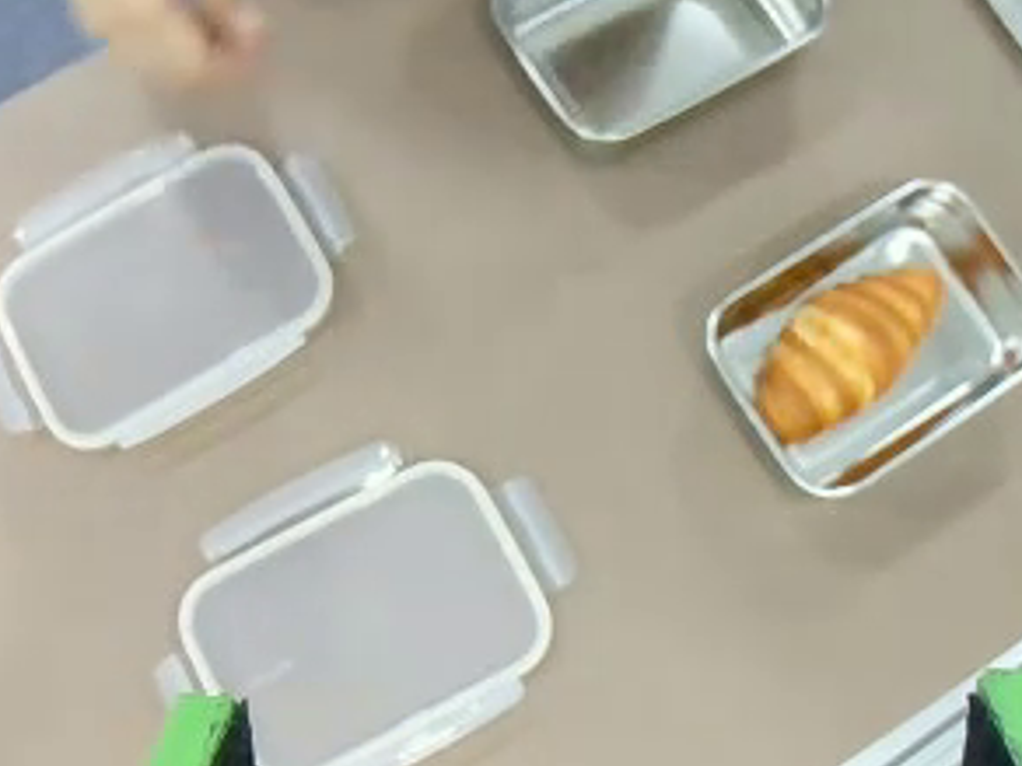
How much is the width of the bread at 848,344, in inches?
2.5 in
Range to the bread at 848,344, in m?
0.691 m
